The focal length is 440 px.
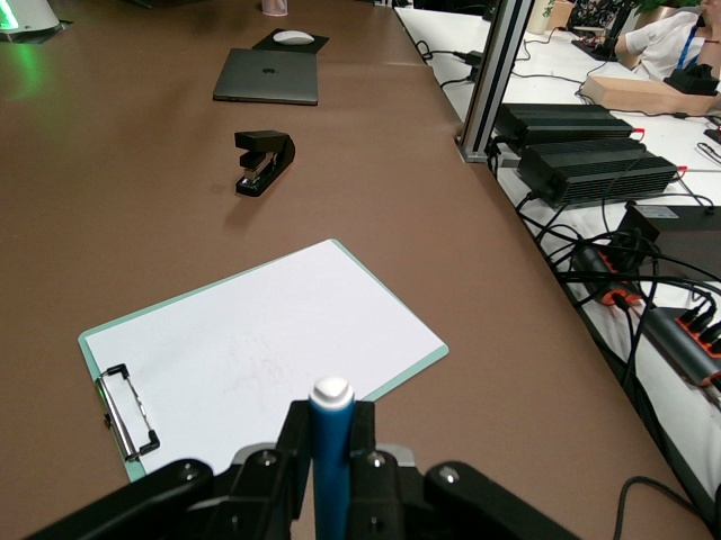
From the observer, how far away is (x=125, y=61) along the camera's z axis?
981mm

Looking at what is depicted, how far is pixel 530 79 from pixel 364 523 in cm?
135.0

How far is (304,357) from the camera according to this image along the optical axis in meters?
0.437

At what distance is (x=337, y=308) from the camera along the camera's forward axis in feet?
1.606

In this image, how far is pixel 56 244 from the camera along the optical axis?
522 mm

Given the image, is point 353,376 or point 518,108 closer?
point 353,376

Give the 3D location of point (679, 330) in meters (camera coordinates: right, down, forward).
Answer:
(0.362, 0.067, 0.494)

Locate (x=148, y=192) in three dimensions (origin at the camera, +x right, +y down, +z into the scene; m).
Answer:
(-0.306, -0.113, 0.617)

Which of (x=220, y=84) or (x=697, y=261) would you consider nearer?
(x=697, y=261)

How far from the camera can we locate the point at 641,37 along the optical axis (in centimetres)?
167.6

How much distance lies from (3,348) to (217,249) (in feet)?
0.762

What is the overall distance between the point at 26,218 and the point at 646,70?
5.678 ft

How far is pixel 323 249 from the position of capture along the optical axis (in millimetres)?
565

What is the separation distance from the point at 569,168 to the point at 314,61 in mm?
689

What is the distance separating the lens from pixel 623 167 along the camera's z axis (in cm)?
73.0

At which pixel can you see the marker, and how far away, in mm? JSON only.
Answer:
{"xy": [330, 451], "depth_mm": 145}

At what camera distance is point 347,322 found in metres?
0.477

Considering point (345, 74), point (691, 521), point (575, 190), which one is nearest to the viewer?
point (691, 521)
